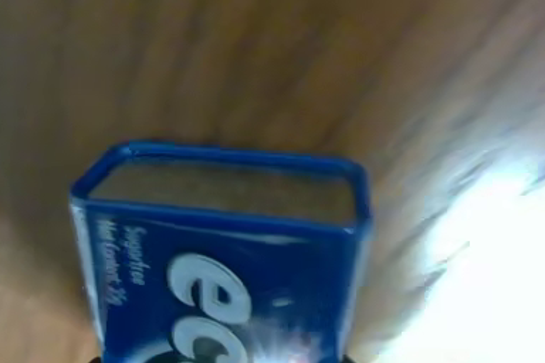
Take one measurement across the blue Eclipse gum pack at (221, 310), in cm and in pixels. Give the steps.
Actual size: about 3.9 cm
Edges: (92, 310), (351, 310)
Apparent size = 351 - 92 = 259 px
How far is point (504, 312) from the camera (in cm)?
8.0
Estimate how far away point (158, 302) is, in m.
0.067
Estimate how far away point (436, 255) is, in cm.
7.6
